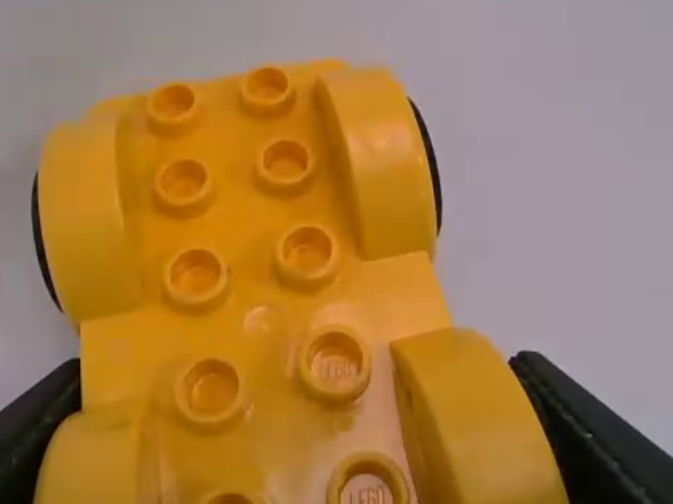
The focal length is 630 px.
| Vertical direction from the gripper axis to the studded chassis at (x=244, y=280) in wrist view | Up. |
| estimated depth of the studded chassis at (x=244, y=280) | 3 in. |
